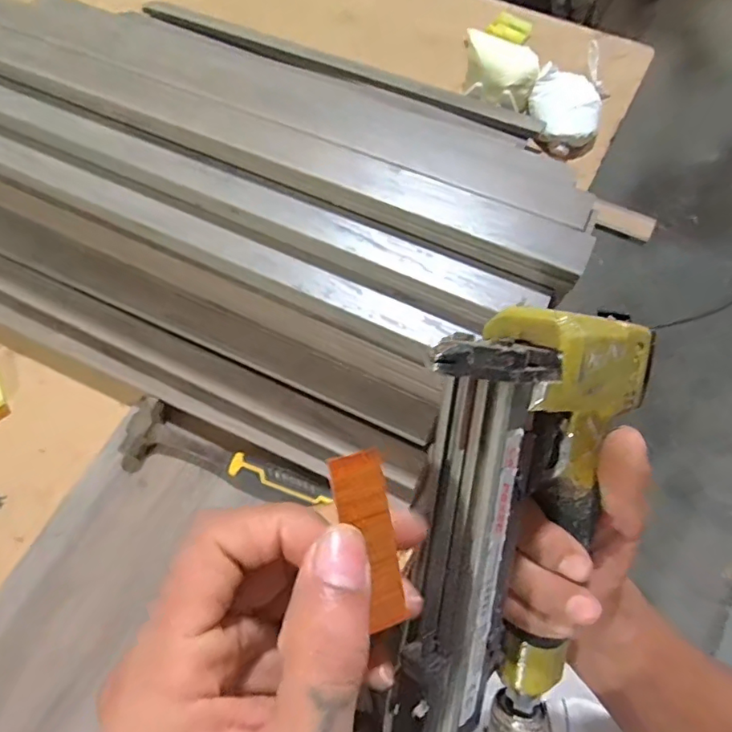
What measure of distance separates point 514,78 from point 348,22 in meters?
0.43

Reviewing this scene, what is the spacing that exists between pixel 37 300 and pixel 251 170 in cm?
36.9

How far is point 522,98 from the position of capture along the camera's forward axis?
31.09 inches

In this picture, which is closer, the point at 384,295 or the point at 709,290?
the point at 384,295

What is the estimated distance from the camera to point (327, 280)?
0.47 m

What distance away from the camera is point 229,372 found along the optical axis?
0.61 m

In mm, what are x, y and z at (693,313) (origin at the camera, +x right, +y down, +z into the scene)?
(1097, -176, 1760)

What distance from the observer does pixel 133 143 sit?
1.689 ft

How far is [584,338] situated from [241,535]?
0.417 ft

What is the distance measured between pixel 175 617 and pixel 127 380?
22.06 inches

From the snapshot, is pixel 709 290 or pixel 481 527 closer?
pixel 481 527

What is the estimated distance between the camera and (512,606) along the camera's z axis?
22.2cm

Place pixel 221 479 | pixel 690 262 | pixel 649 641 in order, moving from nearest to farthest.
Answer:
1. pixel 649 641
2. pixel 221 479
3. pixel 690 262

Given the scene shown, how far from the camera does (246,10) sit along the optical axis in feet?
3.36

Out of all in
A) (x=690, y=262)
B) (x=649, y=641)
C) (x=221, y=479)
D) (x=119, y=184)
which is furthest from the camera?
(x=690, y=262)

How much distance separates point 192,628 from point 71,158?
54.6cm

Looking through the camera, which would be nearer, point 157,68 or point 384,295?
point 384,295

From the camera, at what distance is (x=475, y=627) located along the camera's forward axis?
0.17 metres

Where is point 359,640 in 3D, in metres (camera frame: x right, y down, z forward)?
(-0.002, 0.069, 0.132)

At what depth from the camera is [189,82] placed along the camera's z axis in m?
0.51

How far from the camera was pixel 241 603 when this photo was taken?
0.532 ft

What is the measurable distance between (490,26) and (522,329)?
964mm

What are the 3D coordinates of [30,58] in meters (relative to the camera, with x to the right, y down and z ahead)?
(-0.343, -0.315, 0.538)
